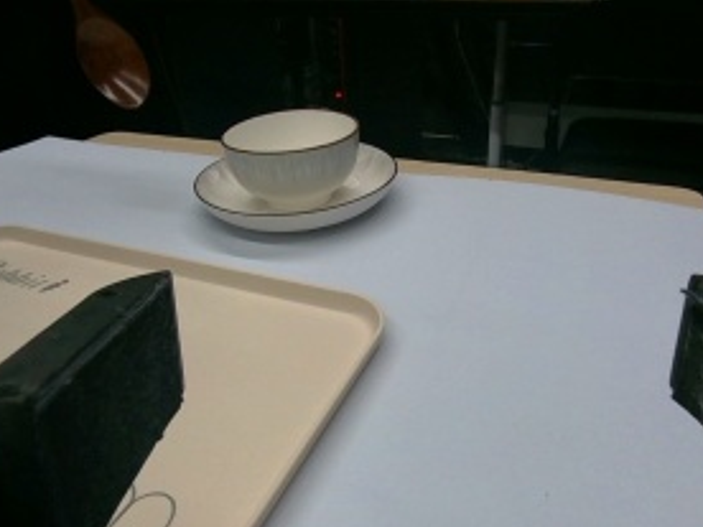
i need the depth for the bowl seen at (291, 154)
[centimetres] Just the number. 42.7
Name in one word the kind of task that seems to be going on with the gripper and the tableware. Manipulation
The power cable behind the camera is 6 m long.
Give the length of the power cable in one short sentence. The power cable is 6 m long.
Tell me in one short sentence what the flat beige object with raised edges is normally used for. It is normally used for carrying or serving food and dishes.
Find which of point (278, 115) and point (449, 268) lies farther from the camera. point (278, 115)
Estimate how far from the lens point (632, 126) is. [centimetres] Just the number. 134.1
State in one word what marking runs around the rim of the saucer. Line
